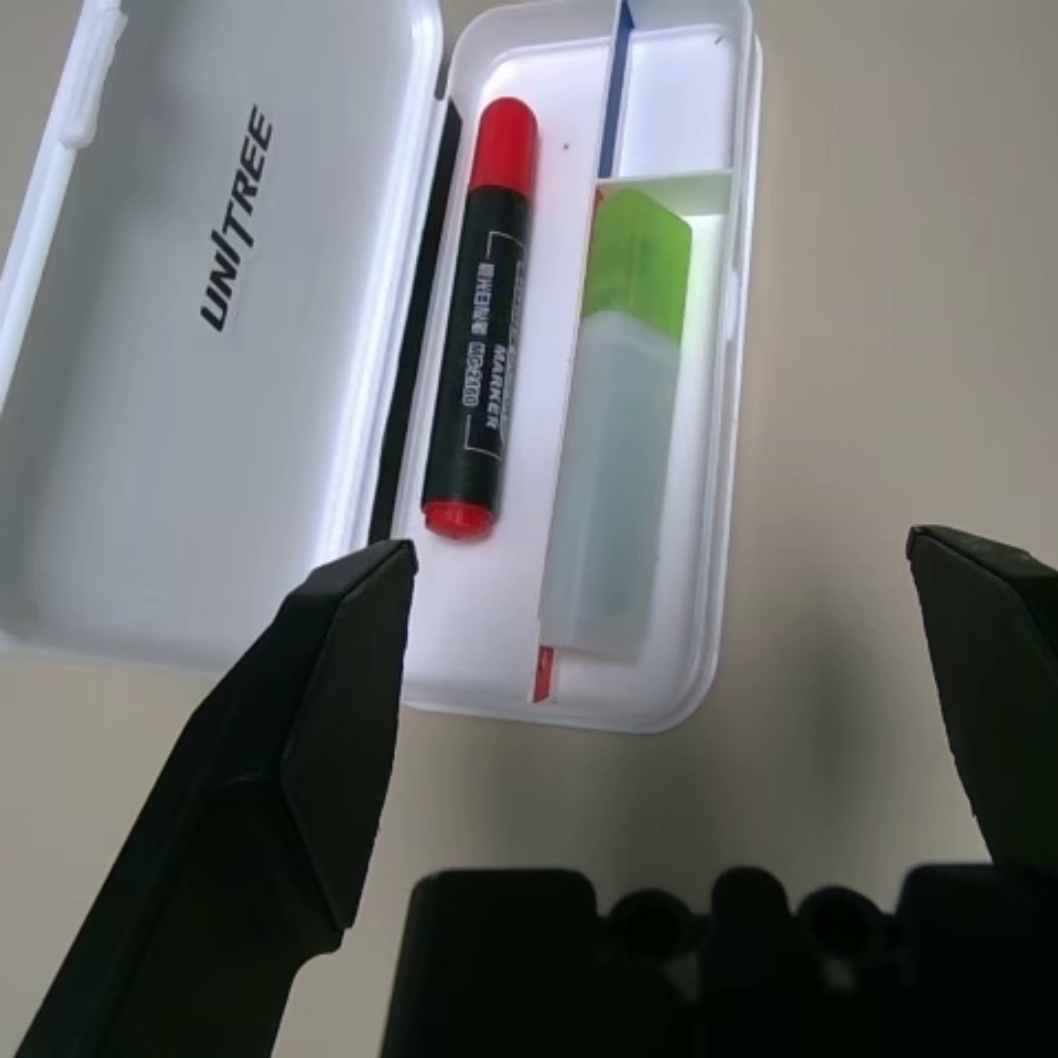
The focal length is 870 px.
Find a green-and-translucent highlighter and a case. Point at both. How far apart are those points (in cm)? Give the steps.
Green-and-translucent highlighter: pixel (616, 444), depth ≈ 19.9 cm
Case: pixel (673, 124), depth ≈ 23.7 cm
Difference across the image ≈ 9.3 cm
Depth difference = 23.7 - 19.9 = 3.8 cm
Straight-line distance = sqrt(difference across the image^2 + depth difference^2) = sqrt(9.3^2 + 3.8^2) = 10.0 cm
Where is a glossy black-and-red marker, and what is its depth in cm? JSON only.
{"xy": [474, 331], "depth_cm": 21.8}
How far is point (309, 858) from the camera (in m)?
0.082
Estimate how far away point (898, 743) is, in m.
0.182
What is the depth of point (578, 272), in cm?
23.2
